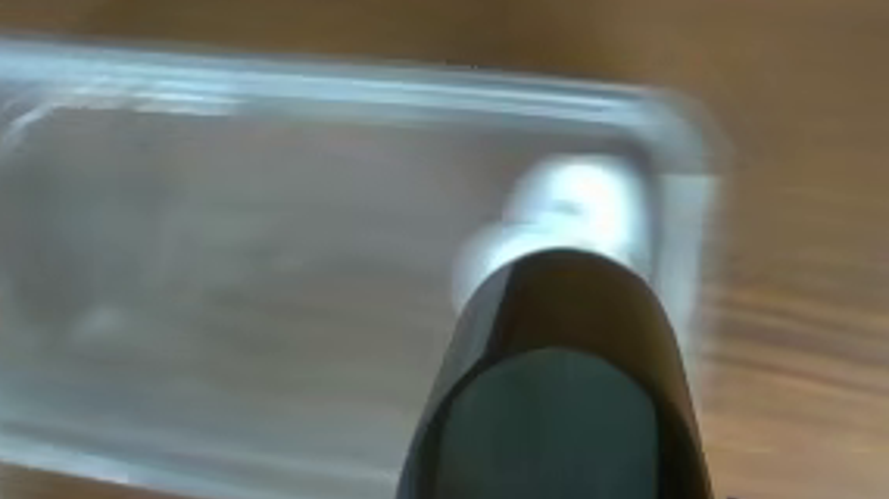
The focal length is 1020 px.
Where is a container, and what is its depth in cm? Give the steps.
Pixel: (110, 247)
Edges: (212, 496), (242, 58)
Apparent span = √((242 − 212)² + (496 − 58)²) = 439 px
Real span ≈ 18.2 cm
Distance from the camera = focal length × real span / apparent span = 1020 × 18.2 / 439 = 42.3 cm
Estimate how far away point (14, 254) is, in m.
0.442
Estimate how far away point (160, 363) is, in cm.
42.5
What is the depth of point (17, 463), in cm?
44.5
